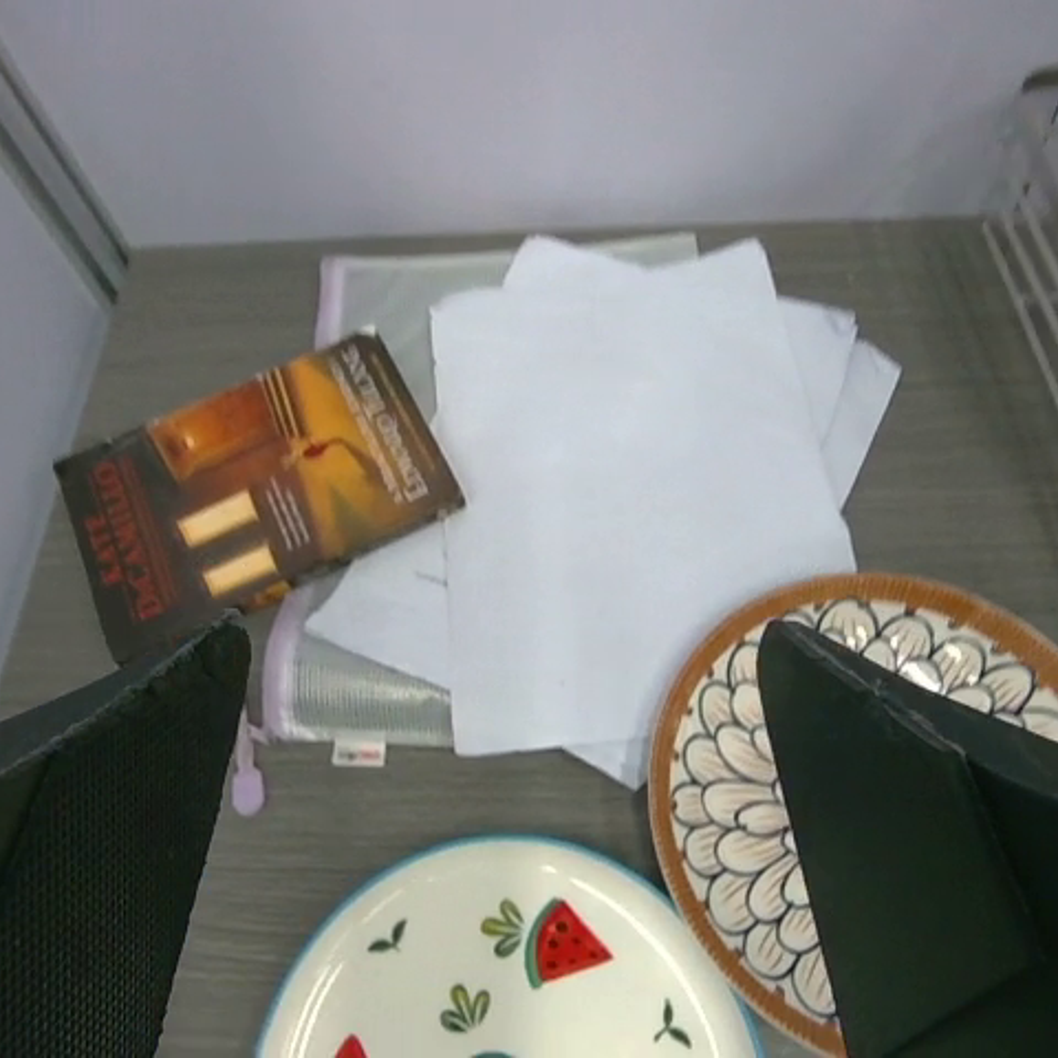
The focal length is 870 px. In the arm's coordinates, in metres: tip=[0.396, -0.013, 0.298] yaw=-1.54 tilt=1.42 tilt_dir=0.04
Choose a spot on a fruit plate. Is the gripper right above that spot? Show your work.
Fruit plate: at (492, 946)
Going straight down, the gripper lands at: (565, 884)
Gap right in the image ≈ -0.032 m
Gap up in the image ≈ -0.023 m
Image right, in the arm's axes = (cos(yaw), sin(yaw)) = (cos(-1.54), sin(-1.54)) = (0.031, -1.000)
Image up, in the arm's axes = (-sin(yaw), cos(yaw)) = (1.000, 0.031)
Move = gap right × image right + gap up × image up = -0.032 × (0.031, -1.000) + (-0.023) × (1.000, 0.031) = (-0.024, 0.031) m
Target = tip + move = (0.396, -0.013) + (-0.024, 0.031) = (0.372, 0.018) m
Distance to move = √((-0.024)² + 0.031²) = 0.039 m
Lined up (within 0.02 m)? 0.039 ≥ 0.02, so no
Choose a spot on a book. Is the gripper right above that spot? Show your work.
Book: at (267, 483)
Going straight down, the gripper lands at: (565, 884)
Gap right in the image ≈ -0.154 m
Gap up in the image ≈ 0.204 m
Image right, in the arm's axes = (cos(yaw), sin(yaw)) = (cos(-1.54), sin(-1.54)) = (0.031, -1.000)
Image up, in the arm's axes = (-sin(yaw), cos(yaw)) = (1.000, 0.031)
Move = gap right × image right + gap up × image up = -0.154 × (0.031, -1.000) + 0.204 × (1.000, 0.031) = (0.199, 0.160) m
Target = tip + move = (0.396, -0.013) + (0.199, 0.160) = (0.595, 0.147) m
Distance to move = √(0.199² + 0.160²) = 0.255 m
Lined up (within 0.02 m)? 0.255 ≥ 0.02, so no
